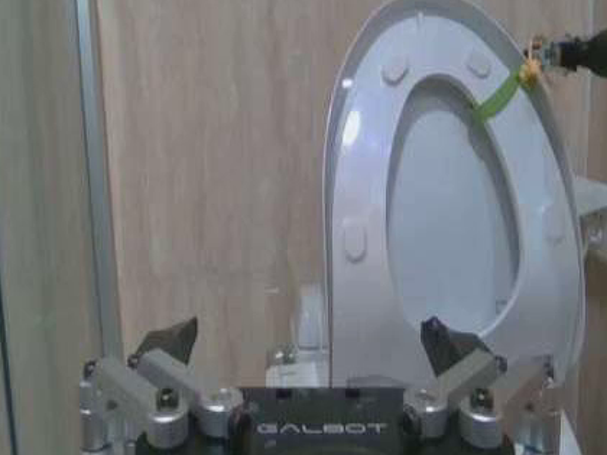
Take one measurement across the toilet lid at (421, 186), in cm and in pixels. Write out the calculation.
Actual size ≈ 37.2 cm
Edges: (324, 189), (571, 182)
Size in pixels = √((571 - 324)² + (189 - 182)²) = 247 px
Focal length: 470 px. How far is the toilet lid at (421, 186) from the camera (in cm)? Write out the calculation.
Depth = focal length × actual size / size in pixels = 470 × 37.2 / 247 = 70.8 cm
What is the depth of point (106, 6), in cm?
95.4
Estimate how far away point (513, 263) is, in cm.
70.5
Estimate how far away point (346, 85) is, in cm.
71.9
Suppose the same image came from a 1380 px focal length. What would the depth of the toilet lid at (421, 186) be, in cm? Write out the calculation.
Depth = focal length × actual size / size in pixels = 1380 × 37.2 / 247 = 207.8 cm
